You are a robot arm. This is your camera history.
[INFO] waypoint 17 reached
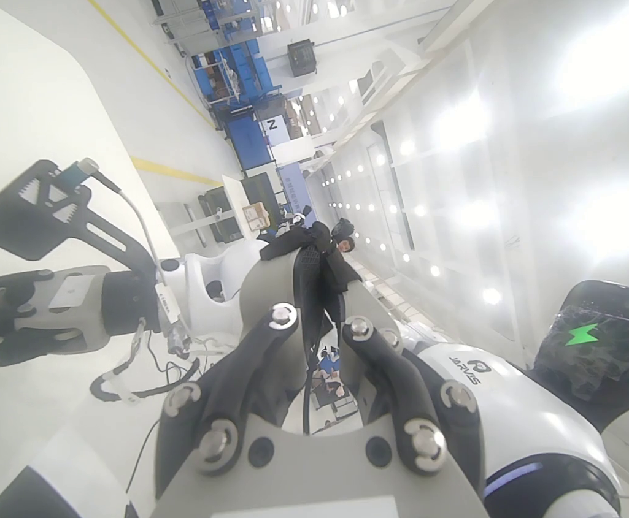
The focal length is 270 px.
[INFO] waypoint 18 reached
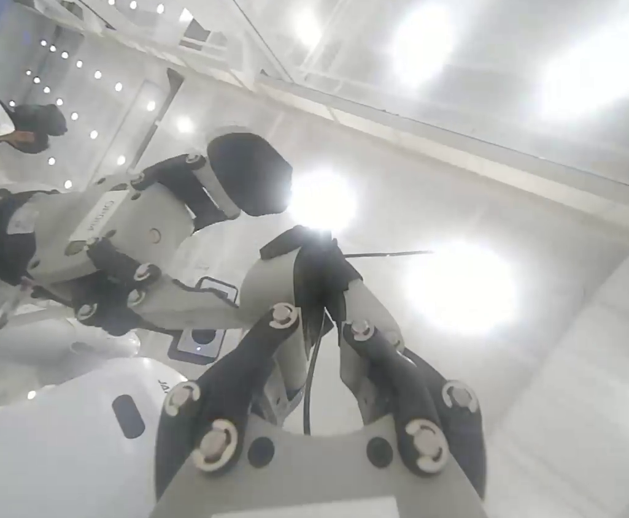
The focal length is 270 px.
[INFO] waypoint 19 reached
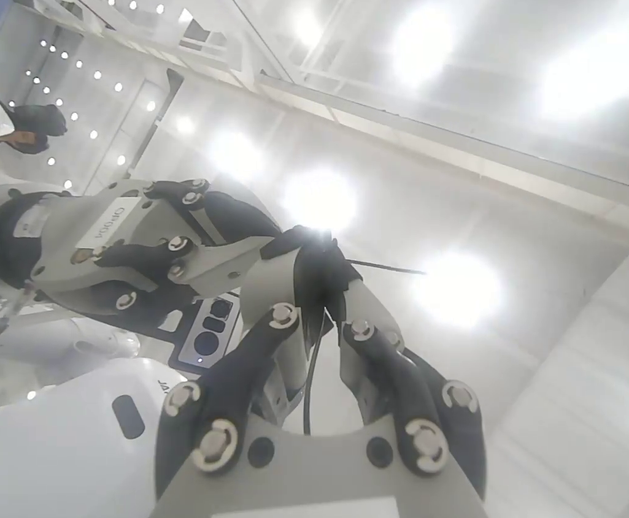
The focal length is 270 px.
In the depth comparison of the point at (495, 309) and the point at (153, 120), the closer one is the point at (495, 309).
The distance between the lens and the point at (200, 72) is 19 feet.
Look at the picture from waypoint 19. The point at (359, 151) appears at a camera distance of 15 feet.
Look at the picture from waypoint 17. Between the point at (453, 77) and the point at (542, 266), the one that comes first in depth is the point at (542, 266).
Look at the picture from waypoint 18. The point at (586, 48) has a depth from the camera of 10 feet.
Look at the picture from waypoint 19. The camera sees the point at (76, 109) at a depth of 19 feet.
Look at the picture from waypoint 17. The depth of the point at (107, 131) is 2 feet.
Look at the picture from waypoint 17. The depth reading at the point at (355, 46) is 16 feet.
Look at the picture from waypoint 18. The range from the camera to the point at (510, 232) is 13 feet.
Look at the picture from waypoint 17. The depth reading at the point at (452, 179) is 16 feet.
